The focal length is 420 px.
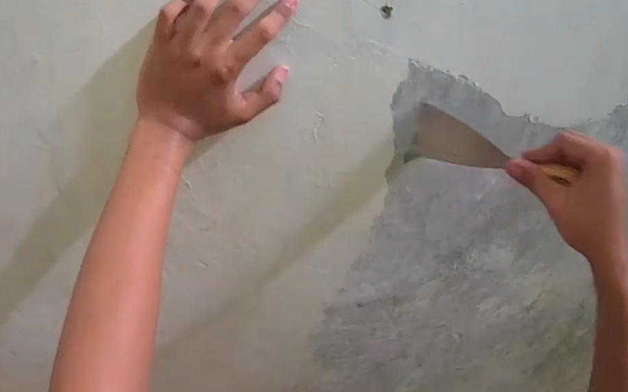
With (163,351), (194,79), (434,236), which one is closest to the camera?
(194,79)

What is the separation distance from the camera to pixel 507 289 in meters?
0.605

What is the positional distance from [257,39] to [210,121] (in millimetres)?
78

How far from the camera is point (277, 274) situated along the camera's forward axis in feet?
1.651

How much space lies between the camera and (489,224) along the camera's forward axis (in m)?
0.503

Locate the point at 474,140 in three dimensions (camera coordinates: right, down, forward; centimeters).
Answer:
(14.6, -4.8, 36.1)

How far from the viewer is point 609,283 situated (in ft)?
0.907

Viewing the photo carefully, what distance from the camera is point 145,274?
0.825 ft

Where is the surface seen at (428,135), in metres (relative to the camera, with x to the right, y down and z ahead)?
(0.111, -0.057, 0.395)

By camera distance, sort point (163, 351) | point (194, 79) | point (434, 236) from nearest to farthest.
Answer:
1. point (194, 79)
2. point (434, 236)
3. point (163, 351)

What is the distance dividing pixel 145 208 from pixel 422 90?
26.3 centimetres

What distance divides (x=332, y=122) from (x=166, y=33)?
6.78 inches

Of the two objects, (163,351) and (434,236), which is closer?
(434,236)

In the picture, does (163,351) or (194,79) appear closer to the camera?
(194,79)

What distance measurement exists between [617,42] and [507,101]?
169 millimetres

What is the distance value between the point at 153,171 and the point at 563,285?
67.9 cm

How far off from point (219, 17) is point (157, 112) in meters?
0.094

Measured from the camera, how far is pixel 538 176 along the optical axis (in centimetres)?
31.2

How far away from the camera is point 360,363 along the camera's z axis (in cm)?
67.4

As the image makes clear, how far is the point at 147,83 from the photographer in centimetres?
31.3

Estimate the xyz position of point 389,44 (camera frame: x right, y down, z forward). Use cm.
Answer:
(6.7, -13.0, 34.5)

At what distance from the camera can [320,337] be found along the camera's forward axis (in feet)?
1.972
